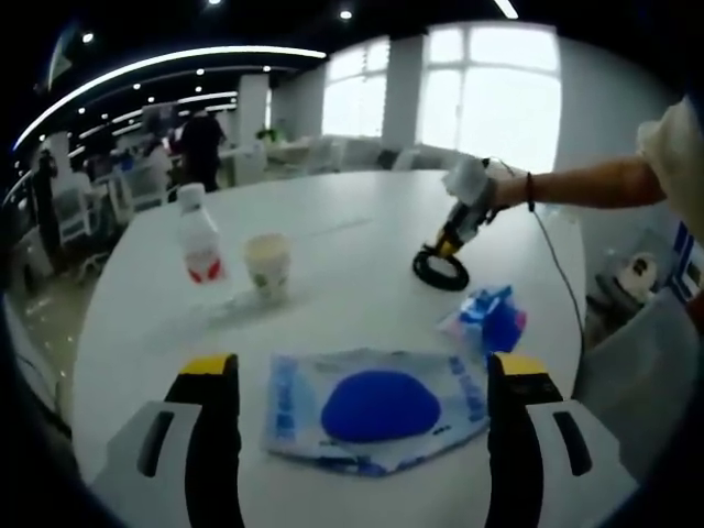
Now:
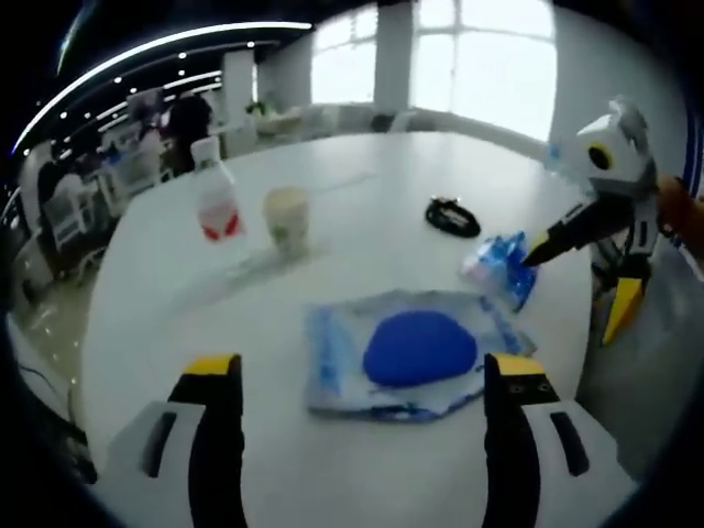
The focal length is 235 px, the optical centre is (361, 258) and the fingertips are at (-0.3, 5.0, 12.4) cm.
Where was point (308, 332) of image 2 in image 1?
[271, 381]
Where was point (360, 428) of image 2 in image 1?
[313, 474]
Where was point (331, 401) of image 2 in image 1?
[287, 447]
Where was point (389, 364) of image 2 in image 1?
[347, 421]
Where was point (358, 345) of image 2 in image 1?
[317, 399]
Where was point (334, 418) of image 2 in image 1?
[291, 462]
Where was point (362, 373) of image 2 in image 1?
[319, 426]
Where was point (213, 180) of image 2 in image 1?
[199, 225]
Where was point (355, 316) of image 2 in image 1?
[318, 370]
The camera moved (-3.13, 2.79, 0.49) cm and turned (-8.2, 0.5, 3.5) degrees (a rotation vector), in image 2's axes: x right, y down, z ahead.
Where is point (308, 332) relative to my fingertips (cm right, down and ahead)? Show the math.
In image 1: (271, 381)
Lens distortion: too large to triangulate
Depth by eye ≈ 18.9 cm
Right of the camera ≈ -4.5 cm
Down from the camera ≈ 6.4 cm
Offset = (right, down, depth) - fingertips = (-4.5, 6.4, 18.9) - (-0.3, 5.0, 12.4) = (-4.2, 1.4, 6.5) cm
Between the fingers? no
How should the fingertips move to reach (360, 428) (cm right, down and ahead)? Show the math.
In image 1: (313, 474)
Lens distortion: too large to triangulate
Depth by eye ≈ 14.8 cm
Right of the camera ≈ -0.1 cm
Down from the camera ≈ 13.3 cm
Offset = (right, down, depth) - fingertips = (-0.1, 13.3, 14.8) - (-0.3, 5.0, 12.4) = (0.2, 8.3, 2.4) cm
Between the fingers? no
